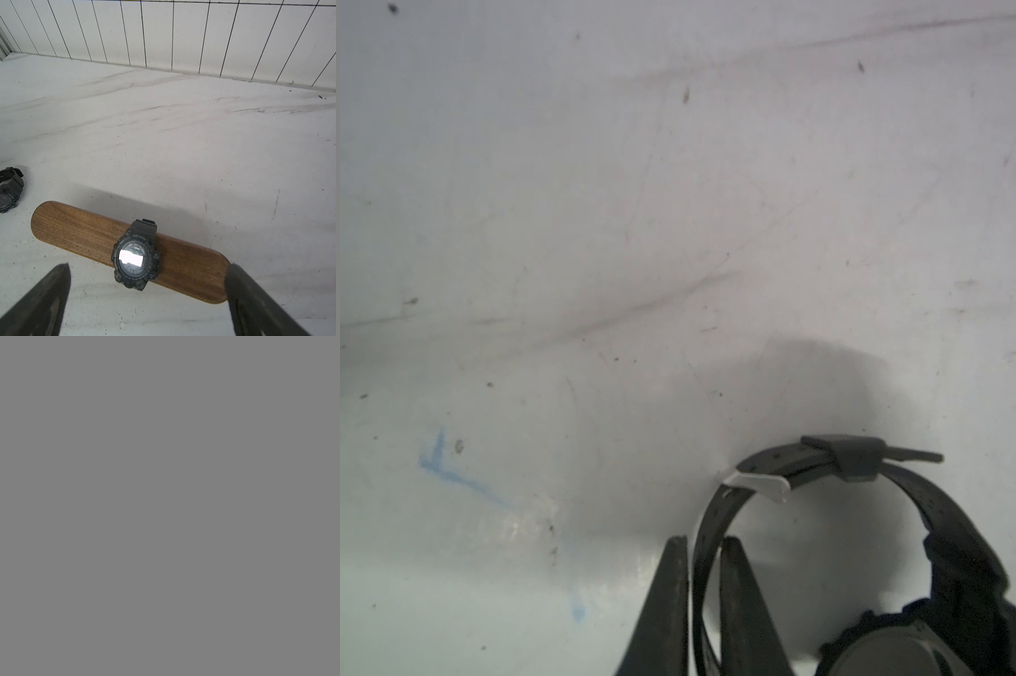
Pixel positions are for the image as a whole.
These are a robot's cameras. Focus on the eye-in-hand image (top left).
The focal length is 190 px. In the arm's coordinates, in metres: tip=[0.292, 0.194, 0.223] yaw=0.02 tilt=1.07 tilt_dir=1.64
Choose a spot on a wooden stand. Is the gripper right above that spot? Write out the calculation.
Wooden stand: at (75, 229)
Where the gripper would land: (162, 295)
Gap right in the image ≈ -0.104 m
Gap up in the image ≈ 0.062 m
Image right, in the arm's axes = (cos(yaw), sin(yaw)) = (cos(0.02), sin(0.02)) = (1.000, 0.020)
Image up, in the arm's axes = (-sin(yaw), cos(yaw)) = (-0.020, 1.000)
Move = gap right × image right + gap up × image up = -0.104 × (1.000, 0.020) + 0.062 × (-0.020, 1.000) = (-0.105, 0.060) m
Goal = tip + move = (0.292, 0.194) + (-0.105, 0.060) = (0.187, 0.254) m
Length of the move = √((-0.105)² + 0.060²) = 0.121 m
Lined up (within 0.02 m)? 0.121 ≥ 0.02, so no
